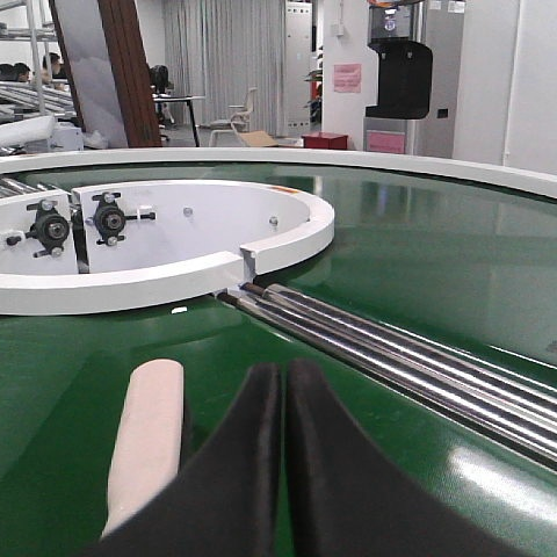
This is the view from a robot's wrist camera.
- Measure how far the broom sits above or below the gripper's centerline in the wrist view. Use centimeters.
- down by 13.9 cm
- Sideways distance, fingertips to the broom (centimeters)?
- left by 7.1 cm
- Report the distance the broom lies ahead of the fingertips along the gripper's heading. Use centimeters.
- approximately 15.7 cm
